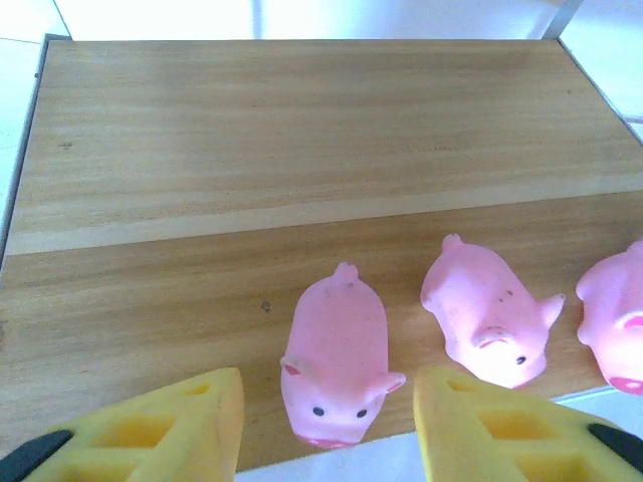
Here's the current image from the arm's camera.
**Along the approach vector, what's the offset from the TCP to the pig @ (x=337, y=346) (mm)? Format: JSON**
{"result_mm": 14}

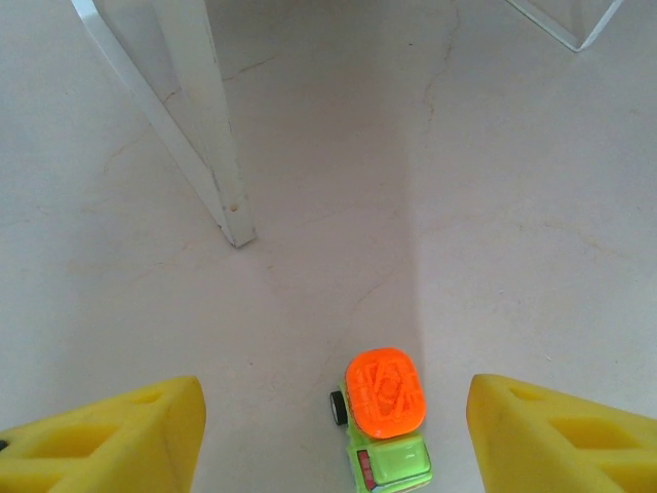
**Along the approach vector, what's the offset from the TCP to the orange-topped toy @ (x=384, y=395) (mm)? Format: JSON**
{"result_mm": 32}

